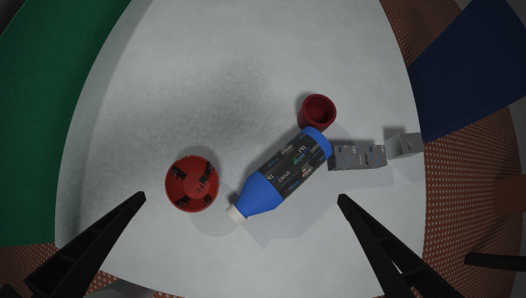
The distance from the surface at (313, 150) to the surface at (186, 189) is 19.6 centimetres.
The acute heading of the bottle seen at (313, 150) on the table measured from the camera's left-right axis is 42 deg.
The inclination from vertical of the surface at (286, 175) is 81 deg.
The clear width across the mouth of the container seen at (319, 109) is 4.6 centimetres.
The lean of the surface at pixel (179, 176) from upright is 36 deg.
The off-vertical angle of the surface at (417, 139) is 90 deg.
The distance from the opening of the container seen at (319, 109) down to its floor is 3.5 centimetres.
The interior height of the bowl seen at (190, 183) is 2.9 centimetres.
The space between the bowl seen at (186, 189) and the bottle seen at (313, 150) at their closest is 2.0 centimetres.
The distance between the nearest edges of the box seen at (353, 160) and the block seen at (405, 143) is 2.7 centimetres.
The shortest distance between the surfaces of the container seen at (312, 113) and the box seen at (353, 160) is 2.9 centimetres.
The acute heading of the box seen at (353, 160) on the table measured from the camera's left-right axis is 1 deg.
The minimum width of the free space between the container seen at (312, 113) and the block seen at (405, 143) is 12.1 centimetres.
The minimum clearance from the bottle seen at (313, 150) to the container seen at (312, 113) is 0.6 centimetres.
